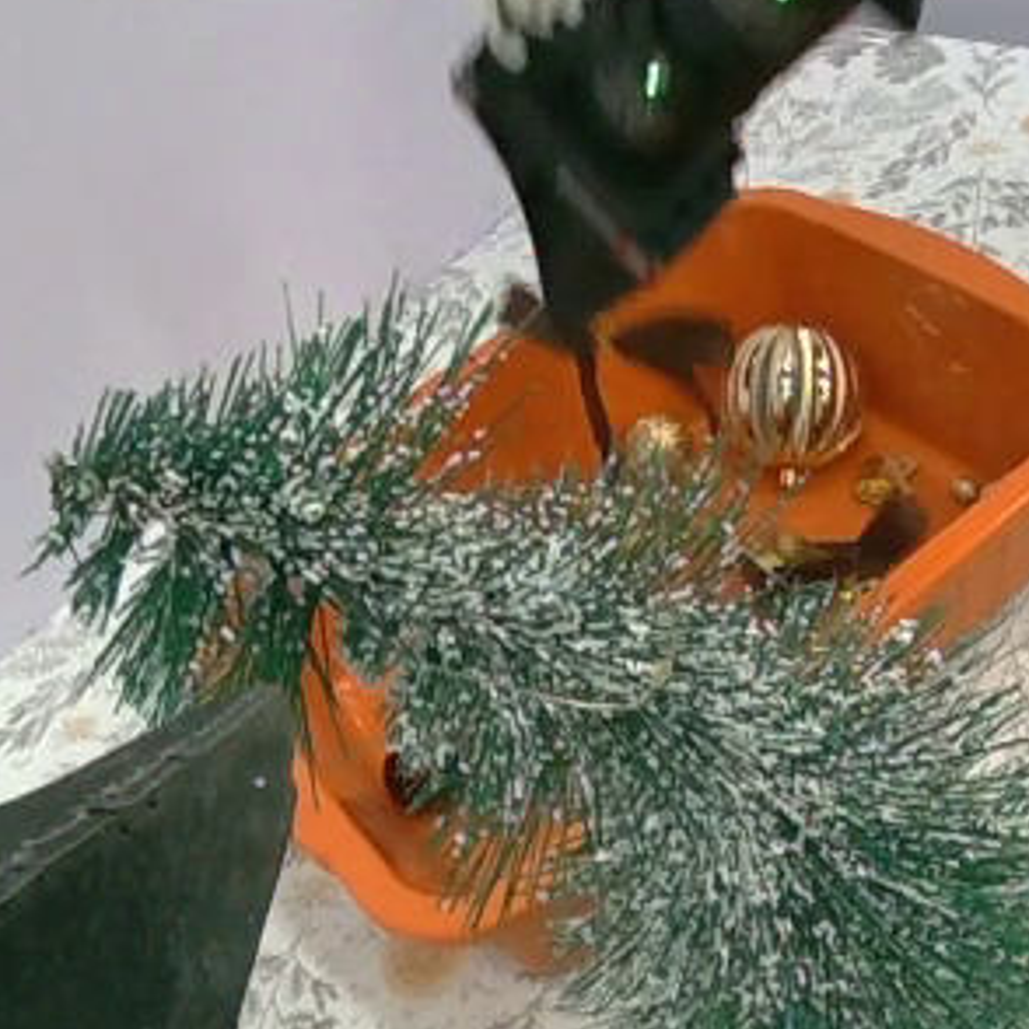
Query: Reading the picture as a north-up map, is the tree further north than the glittery gold ornament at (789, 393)?
Result: no
Query: Suppose a laser rangefinder on the camera measures both. Which reflection returns sooner, the glittery gold ornament or the tree?
Result: the tree
Query: If a cord tied at the lens exactly reached the glittery gold ornament, would it be too short for the tree?
Result: no
Query: To slide the glittery gold ornament to the horizontal centre of the photo, which way should it move, right or left?
Result: left
